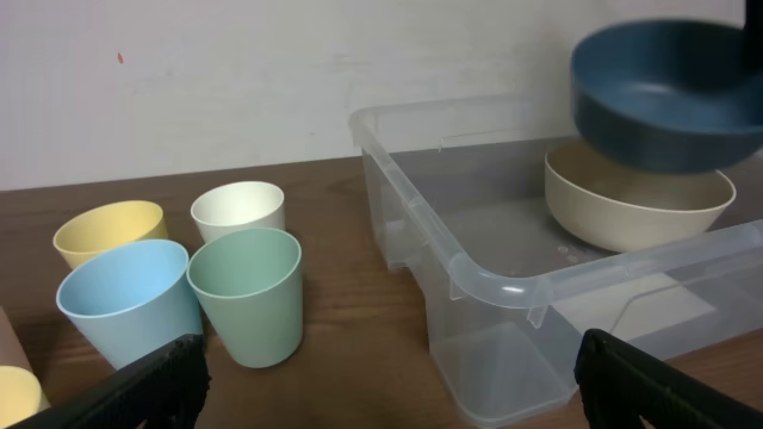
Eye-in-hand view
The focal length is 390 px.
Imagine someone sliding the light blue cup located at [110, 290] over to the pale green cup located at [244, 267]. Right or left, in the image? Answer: Right
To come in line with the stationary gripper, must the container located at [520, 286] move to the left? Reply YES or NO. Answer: YES
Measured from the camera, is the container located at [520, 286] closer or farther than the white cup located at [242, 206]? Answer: Closer
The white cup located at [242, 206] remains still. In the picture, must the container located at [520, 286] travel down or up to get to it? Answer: Up
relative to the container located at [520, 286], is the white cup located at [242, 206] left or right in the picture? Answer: Left
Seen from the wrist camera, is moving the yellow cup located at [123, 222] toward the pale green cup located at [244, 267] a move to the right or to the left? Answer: Right
